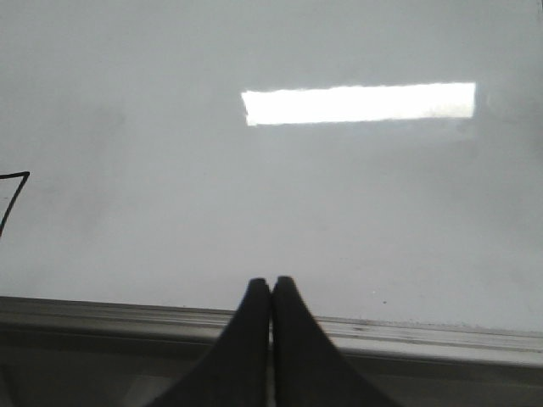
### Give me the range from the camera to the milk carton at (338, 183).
This photo doesn't show any milk carton.

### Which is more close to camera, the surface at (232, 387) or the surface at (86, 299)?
The surface at (232, 387)

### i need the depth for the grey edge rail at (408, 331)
About 24.9 cm

